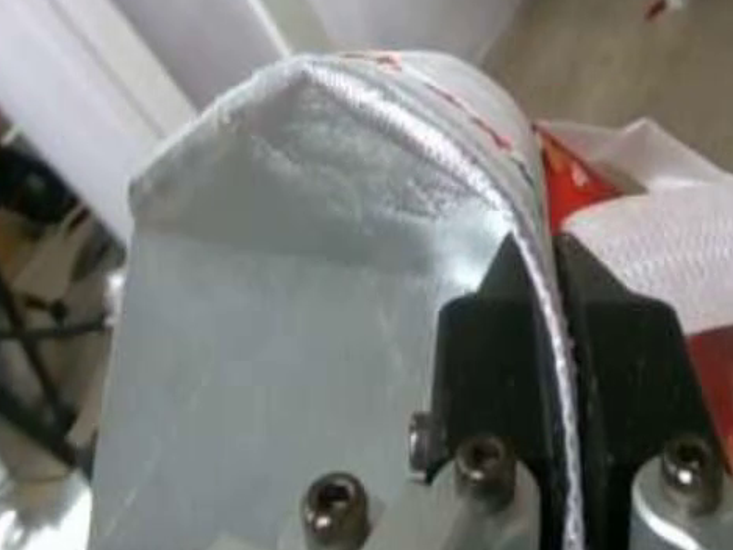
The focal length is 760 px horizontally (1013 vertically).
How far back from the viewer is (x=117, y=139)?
119.4cm

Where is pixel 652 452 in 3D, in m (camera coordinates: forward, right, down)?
(0.091, 0.036, 0.017)

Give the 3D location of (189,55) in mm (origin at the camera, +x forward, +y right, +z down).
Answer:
(1298, -286, -272)

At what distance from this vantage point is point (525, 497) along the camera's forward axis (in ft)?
0.30

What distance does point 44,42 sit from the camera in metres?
1.12

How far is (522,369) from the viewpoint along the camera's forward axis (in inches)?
4.17

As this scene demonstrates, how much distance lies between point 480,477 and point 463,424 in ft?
0.03

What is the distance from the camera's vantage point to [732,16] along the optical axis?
101.5cm

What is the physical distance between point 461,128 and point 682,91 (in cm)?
99.0

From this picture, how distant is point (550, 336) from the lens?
0.355ft

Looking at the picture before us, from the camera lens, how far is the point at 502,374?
10.6cm

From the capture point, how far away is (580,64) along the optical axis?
124.3cm

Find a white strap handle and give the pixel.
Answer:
(727, 258)

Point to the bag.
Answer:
(307, 311)
